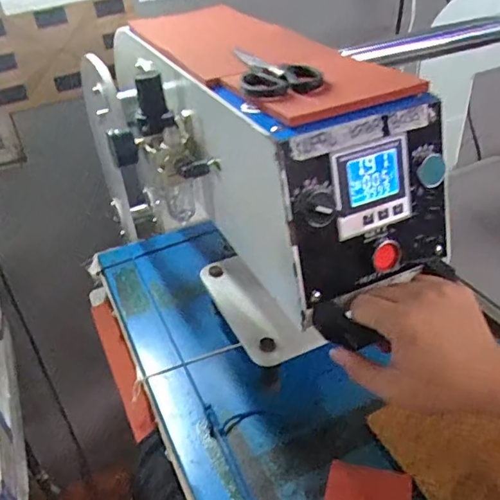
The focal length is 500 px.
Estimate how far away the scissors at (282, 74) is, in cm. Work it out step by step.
Opposite edges: (235, 55), (324, 78)
Actual size parallel to the image plane ≈ 8.4 cm
Size in pixels = √((324 − 235)² + (78 − 55)²) = 92 px
Distance from the camera = focal length × actual size ÷ size in pixels = 500 × 8.4 ÷ 92 = 45.7 cm
